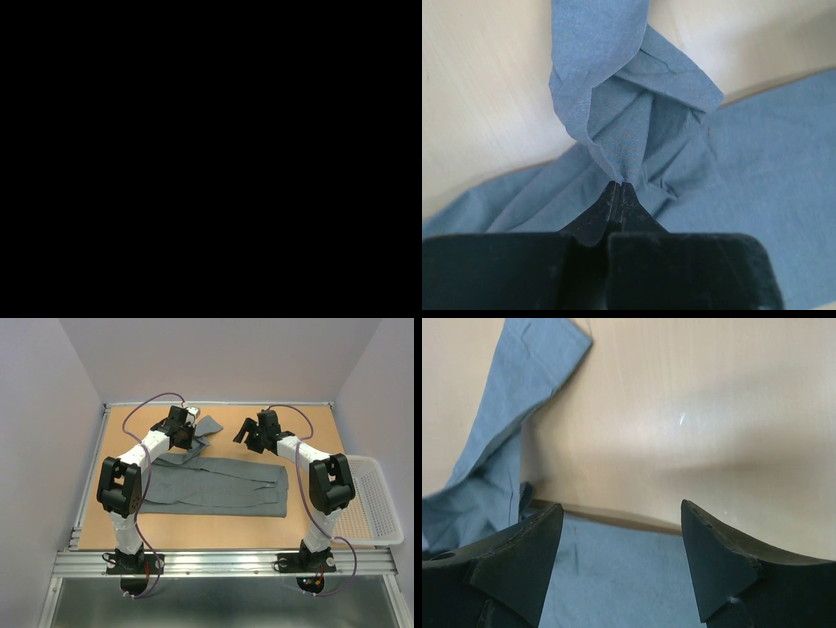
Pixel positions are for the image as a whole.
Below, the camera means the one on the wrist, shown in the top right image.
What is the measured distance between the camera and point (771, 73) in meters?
0.23

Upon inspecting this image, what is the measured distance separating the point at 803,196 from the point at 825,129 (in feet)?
0.23

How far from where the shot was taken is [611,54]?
0.19 meters

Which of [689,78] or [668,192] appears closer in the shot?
[689,78]

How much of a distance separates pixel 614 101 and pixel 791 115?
171mm

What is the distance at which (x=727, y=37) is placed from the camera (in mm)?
226

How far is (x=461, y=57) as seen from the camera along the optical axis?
8.42 inches

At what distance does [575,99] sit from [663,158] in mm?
97

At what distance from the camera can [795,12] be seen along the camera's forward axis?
226mm

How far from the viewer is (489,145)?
0.752 ft

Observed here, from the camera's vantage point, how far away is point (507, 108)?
22.4 cm

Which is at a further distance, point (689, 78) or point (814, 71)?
point (814, 71)

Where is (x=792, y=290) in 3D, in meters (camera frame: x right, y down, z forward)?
(0.179, 0.147, 0.277)

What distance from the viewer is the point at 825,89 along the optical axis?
238 millimetres

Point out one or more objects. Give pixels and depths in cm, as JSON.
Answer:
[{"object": "bare table", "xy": [481, 97], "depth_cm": 22.1}, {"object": "long sleeve shirt", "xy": [759, 148], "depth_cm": 24.2}]

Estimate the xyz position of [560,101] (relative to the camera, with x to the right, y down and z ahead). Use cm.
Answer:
(-5.3, -4.3, 19.1)

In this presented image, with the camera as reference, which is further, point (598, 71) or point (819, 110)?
point (819, 110)

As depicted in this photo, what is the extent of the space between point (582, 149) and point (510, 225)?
98mm
